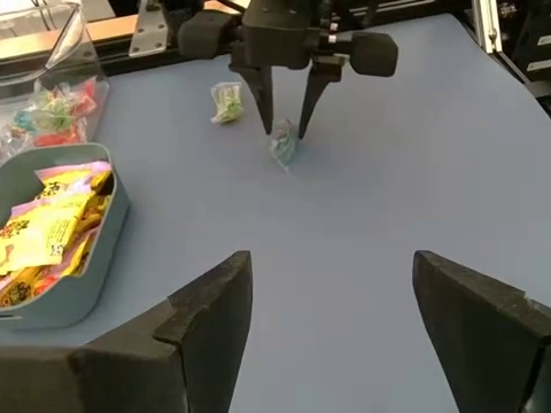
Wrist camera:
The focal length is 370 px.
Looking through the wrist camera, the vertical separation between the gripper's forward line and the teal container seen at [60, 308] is 10.1 cm down.
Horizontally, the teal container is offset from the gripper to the left.
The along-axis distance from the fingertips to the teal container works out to 12.8 cm.
